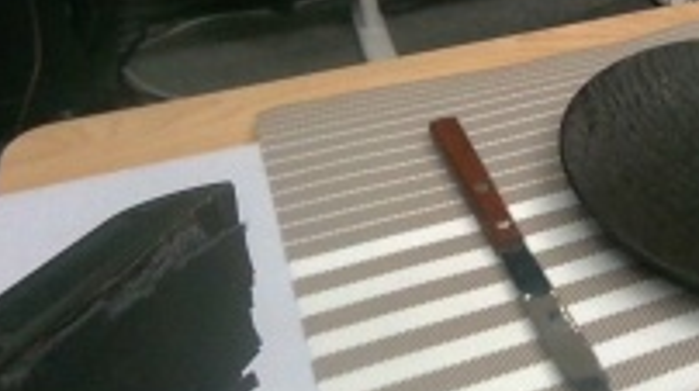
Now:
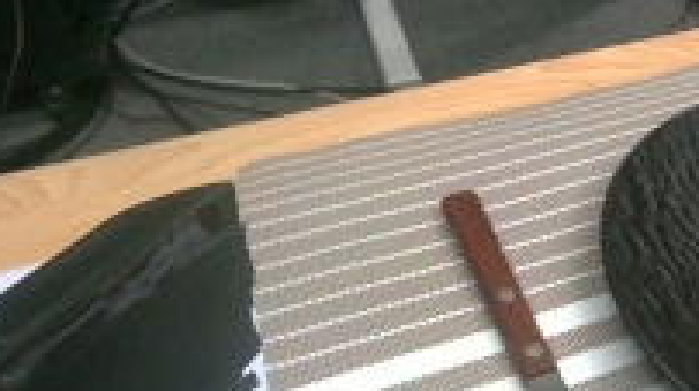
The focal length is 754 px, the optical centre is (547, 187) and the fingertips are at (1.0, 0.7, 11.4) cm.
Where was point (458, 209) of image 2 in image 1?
[442, 130]
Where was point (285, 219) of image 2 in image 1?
[295, 144]
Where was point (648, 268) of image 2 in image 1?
[598, 165]
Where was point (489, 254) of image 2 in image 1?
[469, 161]
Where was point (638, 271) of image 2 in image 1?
[589, 167]
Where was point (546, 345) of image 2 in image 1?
[513, 223]
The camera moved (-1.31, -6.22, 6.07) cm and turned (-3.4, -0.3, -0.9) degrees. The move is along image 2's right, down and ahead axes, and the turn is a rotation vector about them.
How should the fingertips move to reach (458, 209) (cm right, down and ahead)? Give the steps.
In image 1: (442, 130)
Lens distortion: small
Without the rotation = (442, 130) rotated by (3.4, 0.3, 0.9) degrees = (447, 83)
Parallax in y = 83 - 209 = -126 px
Pixels from centre = 83 - 187 = -104 px
Depth = (focal length * move down - pixels from centre * move ahead) / parallax = (754 * (-6.22) - (-104) * 6.07) / (-126) = (-4689.88 - (-631.28)) / (-126) = -4058.6 / (-126) = 32.2 cm
Right of the camera = (x - centre x) * depth / focal length = (458 - 547) * 32.2 / 754 = -3.8 cm
Down from the camera = (y - centre y) * depth / focal length = (209 - 187) * 32.2 / 754 = 0.9 cm
Offset = (right, down, depth) - fingertips = (-3.8, 0.9, 32.2) - (1.0, 0.7, 11.4) = (-4.8, 0.2, 20.8) cm
Would the fingertips close on that exact spot? no
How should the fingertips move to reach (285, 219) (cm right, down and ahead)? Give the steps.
In image 1: (295, 144)
Lens distortion: small
Without the rotation = (295, 144) rotated by (3.4, 0.3, 0.9) degrees = (299, 95)
Parallax in y = 95 - 219 = -124 px
Pixels from centre = 95 - 187 = -92 px
Depth = (focal length * move down - pixels from centre * move ahead) / parallax = (754 * (-6.22) - (-92) * 6.07) / (-124) = (-4689.88 - (-558.44)) / (-124) = -4131.44 / (-124) = 33.3 cm
Right of the camera = (x - centre x) * depth / focal length = (285 - 547) * 33.3 / 754 = -11.6 cm
Down from the camera = (y - centre y) * depth / focal length = (219 - 187) * 33.3 / 754 = 1.4 cm
Offset = (right, down, depth) - fingertips = (-11.6, 1.4, 33.3) - (1.0, 0.7, 11.4) = (-12.6, 0.7, 21.9) cm
Would the fingertips close on that exact spot? no
